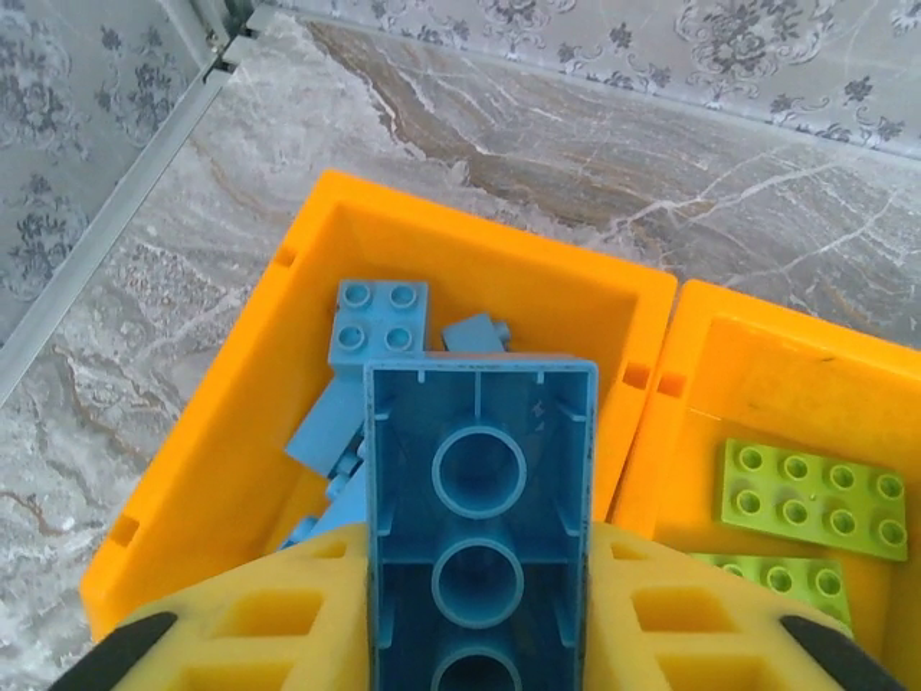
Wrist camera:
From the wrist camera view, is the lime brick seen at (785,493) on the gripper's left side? No
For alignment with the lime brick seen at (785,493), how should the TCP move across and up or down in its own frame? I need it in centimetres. Right by 11.4cm; down by 6.5cm
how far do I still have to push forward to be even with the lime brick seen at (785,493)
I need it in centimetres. 9.5cm
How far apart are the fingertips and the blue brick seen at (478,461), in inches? 0.8in
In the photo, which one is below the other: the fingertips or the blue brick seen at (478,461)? The fingertips
